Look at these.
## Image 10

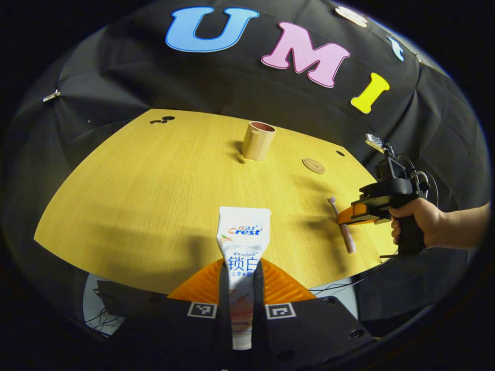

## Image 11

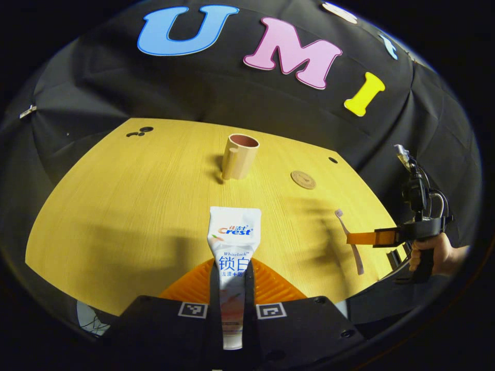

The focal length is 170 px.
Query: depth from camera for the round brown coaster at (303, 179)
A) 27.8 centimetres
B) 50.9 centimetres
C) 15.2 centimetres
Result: B
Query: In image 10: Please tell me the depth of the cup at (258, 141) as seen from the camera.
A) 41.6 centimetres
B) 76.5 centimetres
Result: A
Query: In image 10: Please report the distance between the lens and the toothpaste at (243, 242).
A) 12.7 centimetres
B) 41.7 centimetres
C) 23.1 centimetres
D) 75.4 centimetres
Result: A
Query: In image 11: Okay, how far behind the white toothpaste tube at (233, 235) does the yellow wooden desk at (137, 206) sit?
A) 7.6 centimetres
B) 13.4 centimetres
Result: B
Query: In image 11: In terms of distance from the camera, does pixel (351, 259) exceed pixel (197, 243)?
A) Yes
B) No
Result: A
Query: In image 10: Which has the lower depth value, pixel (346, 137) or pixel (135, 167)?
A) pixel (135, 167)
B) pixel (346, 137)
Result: A
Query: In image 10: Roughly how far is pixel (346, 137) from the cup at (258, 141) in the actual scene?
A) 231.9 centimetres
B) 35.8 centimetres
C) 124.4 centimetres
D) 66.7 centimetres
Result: D
